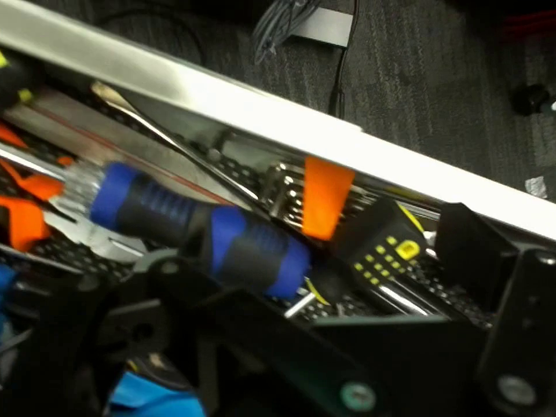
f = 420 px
### I'd like the distance from the camera to the point at (488,200).
[1] 12.4 centimetres
[2] 20.6 centimetres
2

### Looking at this photo, what's the depth of the point at (247,40)?
[1] 45.9 centimetres
[2] 210.0 centimetres
[3] 21.5 centimetres
[4] 98.2 centimetres
4

### What's the z-distance of the point at (161,22) from the camera?
[1] 96.5 centimetres
[2] 820.2 centimetres
[3] 401.8 centimetres
[4] 196.9 centimetres
1

### I want to know how far the point at (233,266) is from the camera.
[1] 37.1 centimetres
[2] 67.9 centimetres
[3] 20.2 centimetres
[4] 11.1 centimetres
3

### For the log: distance between the point at (247,40) and the point at (233,266)?
[1] 41.7 centimetres
[2] 88.5 centimetres
2

### Give me the range from the camera to the point at (208,36).
[1] 97.5 centimetres
[2] 198.2 centimetres
[3] 23.6 centimetres
[4] 47.9 centimetres
1

### From the camera, how far is the point at (513,208)?
[1] 89.1 centimetres
[2] 42.9 centimetres
[3] 10.0 centimetres
[4] 20.7 centimetres
4

